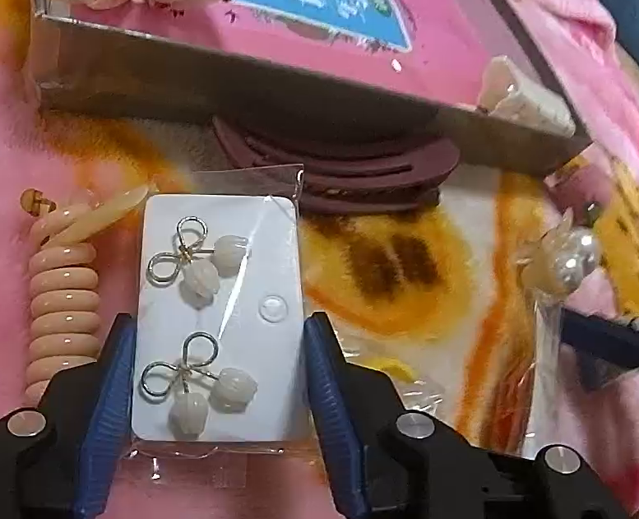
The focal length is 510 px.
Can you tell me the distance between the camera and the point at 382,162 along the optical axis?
19.5 cm

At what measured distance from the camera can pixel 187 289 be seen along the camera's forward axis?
0.12 meters

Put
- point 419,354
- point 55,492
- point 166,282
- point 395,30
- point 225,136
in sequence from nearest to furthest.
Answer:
point 55,492, point 166,282, point 225,136, point 419,354, point 395,30

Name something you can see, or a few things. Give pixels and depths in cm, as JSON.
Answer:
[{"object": "grey cardboard tray", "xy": [277, 83], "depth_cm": 15.6}, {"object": "white bagged earring card", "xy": [219, 317], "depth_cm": 11.7}]

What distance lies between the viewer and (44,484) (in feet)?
0.21

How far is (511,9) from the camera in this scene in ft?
1.05

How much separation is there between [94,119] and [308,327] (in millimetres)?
99

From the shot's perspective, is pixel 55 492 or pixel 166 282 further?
pixel 166 282

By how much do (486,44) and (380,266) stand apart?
24.6 centimetres

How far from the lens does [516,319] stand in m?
0.21

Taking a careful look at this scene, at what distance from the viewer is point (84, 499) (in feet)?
0.21

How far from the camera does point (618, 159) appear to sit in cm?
38.8

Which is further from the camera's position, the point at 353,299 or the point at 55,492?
the point at 353,299

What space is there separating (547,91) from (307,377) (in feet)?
0.81

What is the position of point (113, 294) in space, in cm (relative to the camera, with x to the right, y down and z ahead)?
(-5.4, 1.0, 12.7)

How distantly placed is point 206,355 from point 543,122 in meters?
0.23

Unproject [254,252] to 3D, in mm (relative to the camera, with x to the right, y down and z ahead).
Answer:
(-16, -2, 125)

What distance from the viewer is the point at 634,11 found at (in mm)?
611
